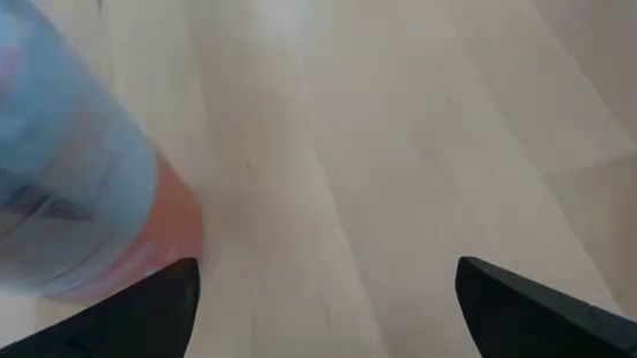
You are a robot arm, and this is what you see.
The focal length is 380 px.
offset fingertips→the canned beverage at (61, 209), gripper frame, all three axes
(in millimetres) A rough figure will do. Don't use digits.
Answer:
Left by sixty-eight millimetres; up by twenty-two millimetres; back by nine millimetres.
